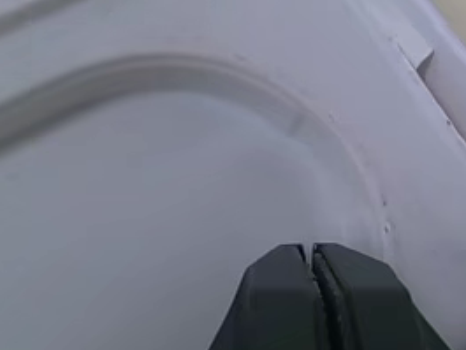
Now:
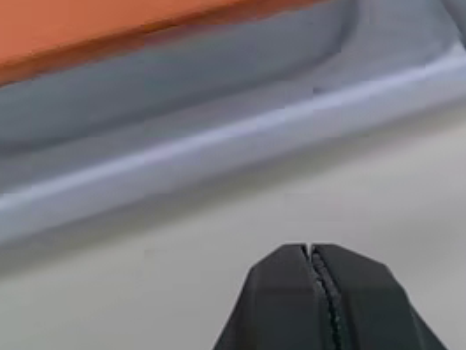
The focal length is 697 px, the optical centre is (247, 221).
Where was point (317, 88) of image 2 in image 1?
hidden
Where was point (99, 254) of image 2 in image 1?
out of view
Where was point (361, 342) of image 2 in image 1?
on the gripper
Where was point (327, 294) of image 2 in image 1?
on the gripper
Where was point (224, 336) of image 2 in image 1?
on the gripper
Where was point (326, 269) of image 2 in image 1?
on the gripper
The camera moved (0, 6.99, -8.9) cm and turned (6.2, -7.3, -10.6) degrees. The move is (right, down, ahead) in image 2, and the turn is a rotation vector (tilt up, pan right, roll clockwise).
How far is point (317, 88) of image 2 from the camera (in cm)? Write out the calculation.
Match in image 1: hidden, so can't triangulate
Depth ≈ 19.8 cm
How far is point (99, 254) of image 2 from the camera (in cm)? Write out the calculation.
Match in image 1: out of view, so can't triangulate
Depth ≈ 17.1 cm
